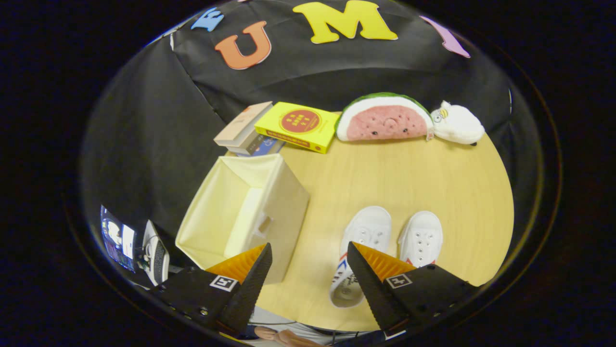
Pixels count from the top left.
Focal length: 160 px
Along the camera's viewing axis, the watermelon plush seen at (382, 118) is 35.6 centimeters out.
The open storage box seen at (241, 207) has a depth from the camera of 41.0 centimeters.
Seen from the camera, the spot at pixel (237, 220) lies at a depth of 38.9 centimeters.
The spot at pixel (389, 171) appears at a camera distance of 35.2 centimeters.
The range from the camera to the spot at pixel (340, 189) is 35.9 centimeters.
The image puts the spot at pixel (381, 114) at a depth of 35.2 centimeters.
